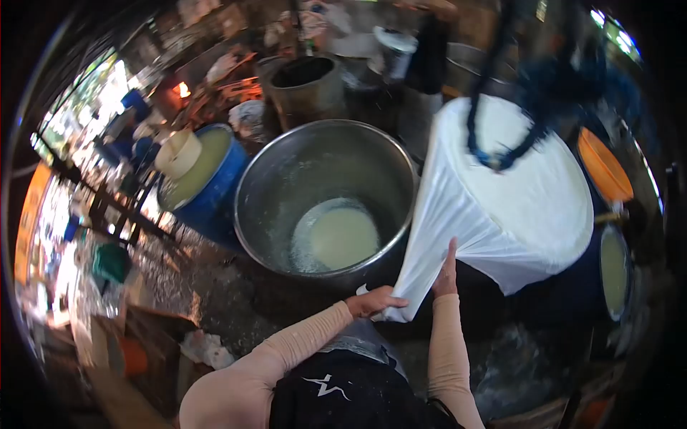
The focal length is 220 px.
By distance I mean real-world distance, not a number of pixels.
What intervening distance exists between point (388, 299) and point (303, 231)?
3.941 feet

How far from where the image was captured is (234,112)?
1760 millimetres

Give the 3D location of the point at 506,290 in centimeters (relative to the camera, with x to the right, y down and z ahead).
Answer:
(65.4, 28.5, 67.5)

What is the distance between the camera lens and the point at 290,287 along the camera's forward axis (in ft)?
4.540

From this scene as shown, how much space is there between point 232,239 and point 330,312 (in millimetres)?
1058

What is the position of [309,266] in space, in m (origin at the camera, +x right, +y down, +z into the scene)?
(-0.243, 0.323, 1.491)

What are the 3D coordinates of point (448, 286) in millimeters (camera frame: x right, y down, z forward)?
(258, 166, 486)

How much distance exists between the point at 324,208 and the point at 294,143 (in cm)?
63.2

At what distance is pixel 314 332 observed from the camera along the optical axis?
422mm

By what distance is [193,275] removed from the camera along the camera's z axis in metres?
1.609

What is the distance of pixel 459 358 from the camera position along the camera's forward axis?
341 mm

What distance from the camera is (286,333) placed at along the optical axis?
0.400 metres

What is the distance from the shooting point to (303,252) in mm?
1579

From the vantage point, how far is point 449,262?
505 mm

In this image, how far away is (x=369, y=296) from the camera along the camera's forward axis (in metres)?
0.500

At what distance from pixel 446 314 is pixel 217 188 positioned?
3.316 ft
